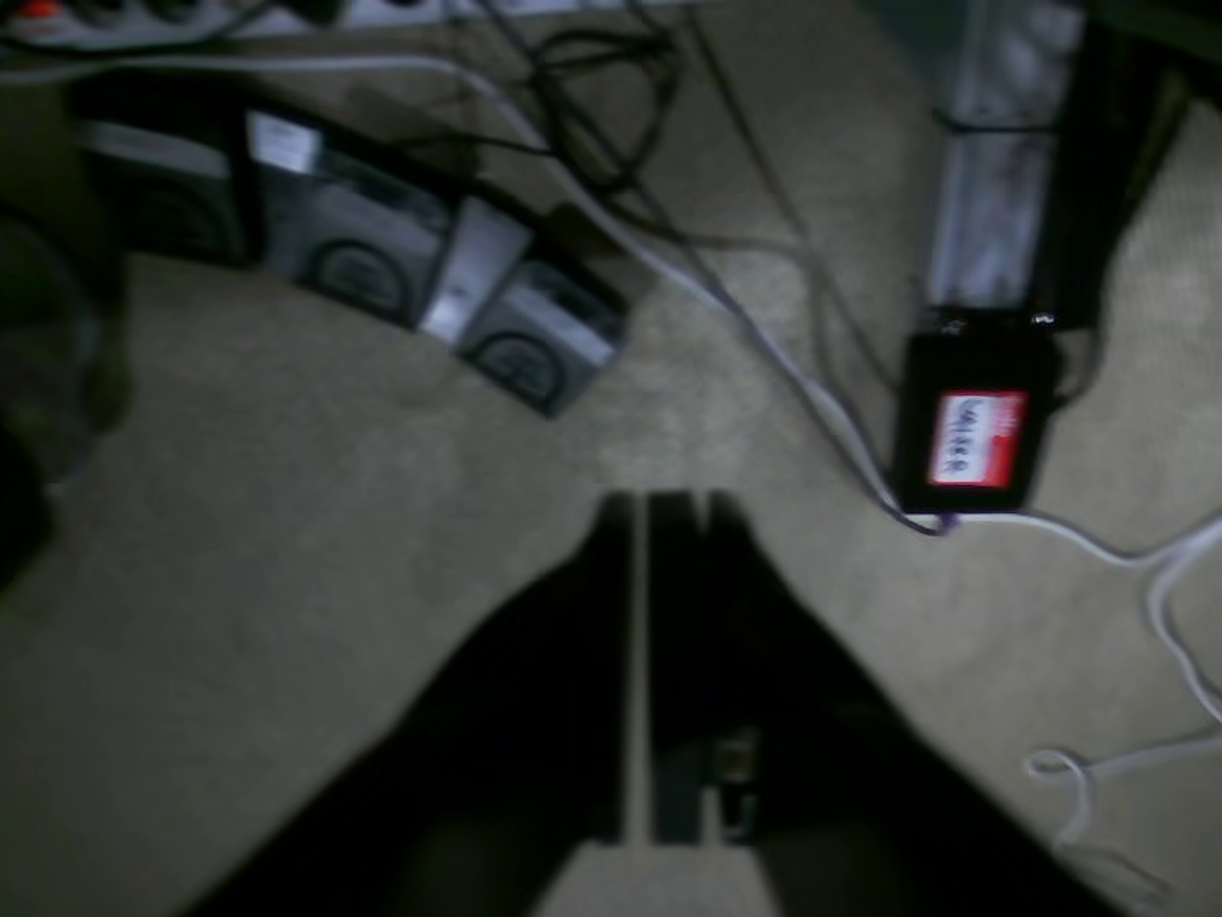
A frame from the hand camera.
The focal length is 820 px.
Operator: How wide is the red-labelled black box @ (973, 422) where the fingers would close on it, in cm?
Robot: That'd be about 10.0 cm.
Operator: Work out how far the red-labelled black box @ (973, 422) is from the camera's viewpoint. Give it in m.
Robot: 0.566 m.
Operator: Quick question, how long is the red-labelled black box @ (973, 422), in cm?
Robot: I'd guess 14.4 cm.
